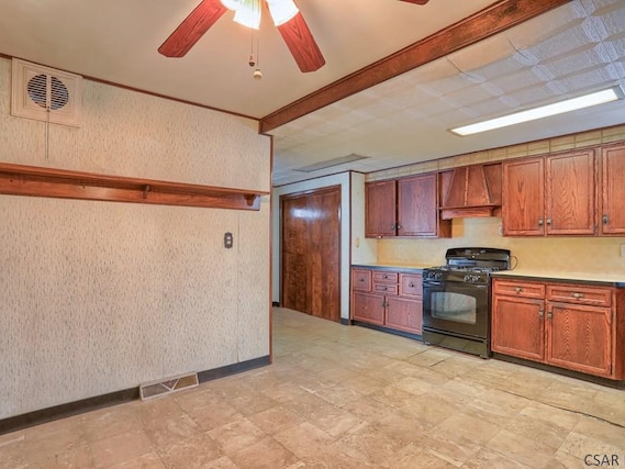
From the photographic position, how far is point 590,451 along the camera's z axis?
214 cm

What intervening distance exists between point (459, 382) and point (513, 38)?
274 cm

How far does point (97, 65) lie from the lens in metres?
2.35

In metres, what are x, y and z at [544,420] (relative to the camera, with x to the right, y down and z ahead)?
(1.67, 1.34, 2.51)

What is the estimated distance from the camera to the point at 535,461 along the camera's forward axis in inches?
80.1

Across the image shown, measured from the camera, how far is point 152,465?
1933 millimetres

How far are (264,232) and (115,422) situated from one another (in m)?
1.98

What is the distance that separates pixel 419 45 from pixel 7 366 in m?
3.37

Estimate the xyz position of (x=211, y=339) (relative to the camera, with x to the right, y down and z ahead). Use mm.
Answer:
(-939, 975, 3145)

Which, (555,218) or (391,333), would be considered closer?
(555,218)

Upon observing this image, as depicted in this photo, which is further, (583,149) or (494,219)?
(494,219)

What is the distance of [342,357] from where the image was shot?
378 centimetres

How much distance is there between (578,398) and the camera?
9.44ft

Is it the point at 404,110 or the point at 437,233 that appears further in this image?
the point at 437,233

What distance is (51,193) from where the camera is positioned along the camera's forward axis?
239cm

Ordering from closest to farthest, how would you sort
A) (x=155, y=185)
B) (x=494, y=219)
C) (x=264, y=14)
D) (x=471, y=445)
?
(x=264, y=14), (x=471, y=445), (x=155, y=185), (x=494, y=219)

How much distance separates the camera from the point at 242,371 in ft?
10.9

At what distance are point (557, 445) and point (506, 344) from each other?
1.56 meters

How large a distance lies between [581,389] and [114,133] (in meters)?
4.48

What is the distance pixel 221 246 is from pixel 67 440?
1.76 metres

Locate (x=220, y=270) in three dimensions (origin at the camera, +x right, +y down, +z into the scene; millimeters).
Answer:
(-875, 342, 3213)

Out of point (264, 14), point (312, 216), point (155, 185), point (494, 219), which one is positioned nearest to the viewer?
point (264, 14)

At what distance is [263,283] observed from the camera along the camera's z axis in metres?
3.52
